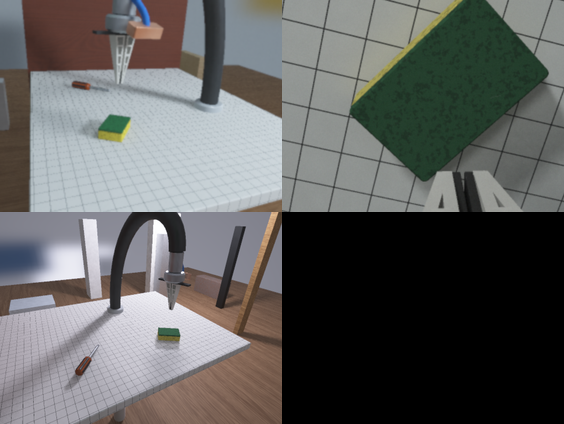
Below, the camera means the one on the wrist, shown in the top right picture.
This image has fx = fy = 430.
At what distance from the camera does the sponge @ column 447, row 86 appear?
about 215 millimetres
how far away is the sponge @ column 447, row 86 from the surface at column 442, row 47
about 20 millimetres
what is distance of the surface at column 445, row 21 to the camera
about 205 millimetres
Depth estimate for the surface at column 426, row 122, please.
about 221 millimetres
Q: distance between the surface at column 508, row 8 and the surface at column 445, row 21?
about 47 millimetres
